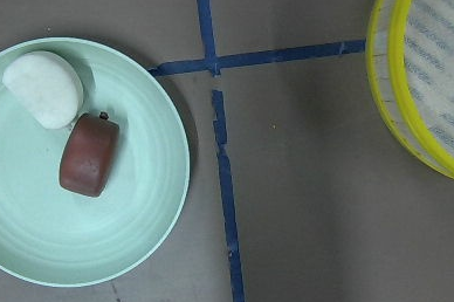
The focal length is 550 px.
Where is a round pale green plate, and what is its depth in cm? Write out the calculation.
Pixel: (50, 235)
Edges: (63, 38), (63, 286)
Size in the image = 286 - 38 = 248 px
True size ~ 19.8 cm
Depth = focal length * true size / size in the image = 550 * 19.8 / 248 = 43.9 cm
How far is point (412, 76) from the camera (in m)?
0.40
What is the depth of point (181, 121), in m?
0.42
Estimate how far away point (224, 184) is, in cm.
46.0
